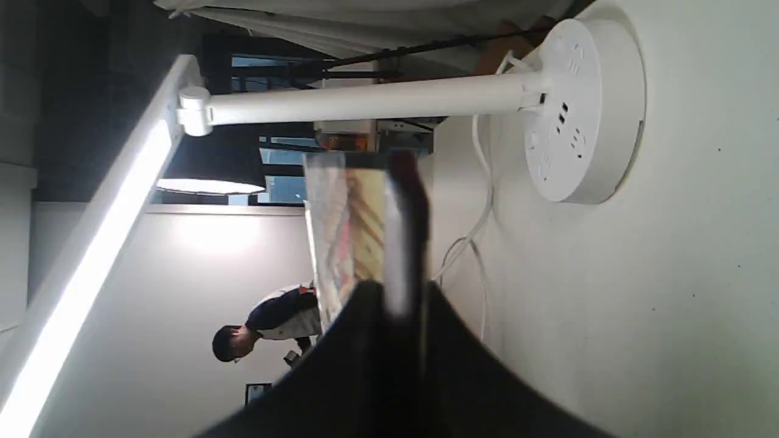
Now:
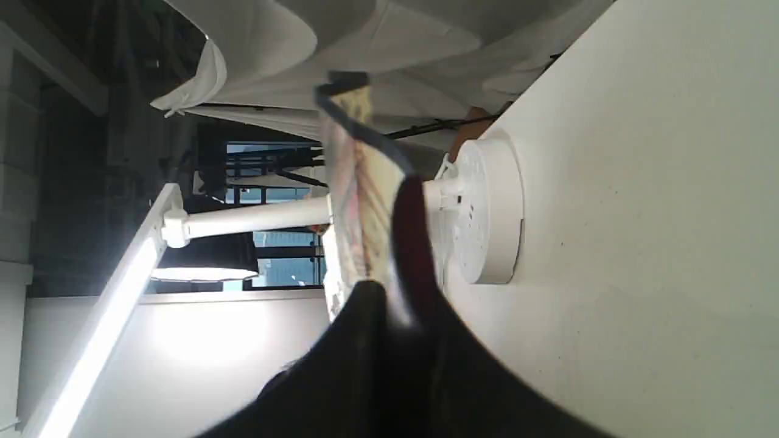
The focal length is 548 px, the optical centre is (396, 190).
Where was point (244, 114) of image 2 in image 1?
[254, 20]
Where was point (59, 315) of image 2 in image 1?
[66, 220]
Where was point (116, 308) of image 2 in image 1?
[121, 205]
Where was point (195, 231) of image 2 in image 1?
[217, 117]
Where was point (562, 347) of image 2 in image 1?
[700, 285]
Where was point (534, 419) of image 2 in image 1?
on the gripper
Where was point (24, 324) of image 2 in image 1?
[31, 229]
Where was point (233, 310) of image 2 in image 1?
[239, 223]
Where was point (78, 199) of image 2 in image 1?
[81, 104]
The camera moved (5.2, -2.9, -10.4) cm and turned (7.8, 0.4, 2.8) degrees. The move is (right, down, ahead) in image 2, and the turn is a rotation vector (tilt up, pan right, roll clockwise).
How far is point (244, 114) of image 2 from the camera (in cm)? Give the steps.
Match in image 1: (254, 20)
Lens distortion: small
Corrected for the turn = (254, 20) rotated by (-7.8, -0.4, -2.8) degrees = (248, 106)
Parallax in y = 106 - 114 = -8 px, too small to triangulate
Estimated depth ≈ 297.3 cm
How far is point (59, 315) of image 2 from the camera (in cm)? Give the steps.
Match in image 1: (66, 220)
Lens distortion: small
Corrected for the turn = (66, 220) rotated by (-7.8, -0.4, -2.8) degrees = (58, 313)
Parallax in y = 313 - 315 = -2 px, too small to triangulate
Estimated depth ≈ 442.3 cm
